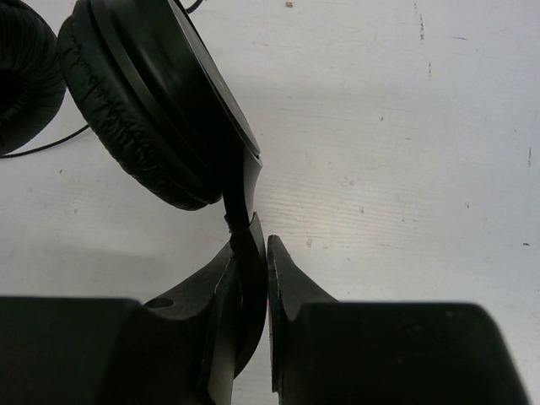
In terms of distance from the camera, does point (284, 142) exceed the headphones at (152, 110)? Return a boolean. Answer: True
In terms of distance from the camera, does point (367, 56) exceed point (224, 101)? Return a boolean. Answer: True
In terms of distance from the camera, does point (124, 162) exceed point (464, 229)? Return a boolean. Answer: False
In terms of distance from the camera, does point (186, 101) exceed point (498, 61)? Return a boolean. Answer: False
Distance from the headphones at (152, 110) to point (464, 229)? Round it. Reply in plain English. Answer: approx 25 cm
